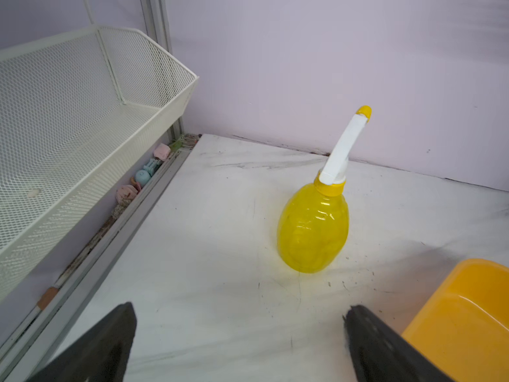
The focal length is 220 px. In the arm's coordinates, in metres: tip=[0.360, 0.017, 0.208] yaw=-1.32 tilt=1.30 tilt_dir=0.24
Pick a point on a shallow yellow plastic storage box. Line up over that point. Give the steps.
Shallow yellow plastic storage box: at (486, 328)
Where the gripper would land: below the image
Gap right in the image ≈ 0.303 m
Gap up in the image ≈ 0.058 m
Image right, in the arm's axes = (cos(yaw), sin(yaw)) = (cos(-1.32), sin(-1.32)) = (0.248, -0.969)
Image up, in the arm's axes = (-sin(yaw), cos(yaw)) = (0.969, 0.248)
Move = gap right × image right + gap up × image up = 0.303 × (0.248, -0.969) + 0.058 × (0.969, 0.248) = (0.131, -0.279) m
New position = tip + move = (0.360, 0.017) + (0.131, -0.279) = (0.491, -0.262) m
Length of the move = √(0.131² + (-0.279)²) = 0.308 m
Lined up before the move (within 0.02 m)? 0.308 ≥ 0.02, so no
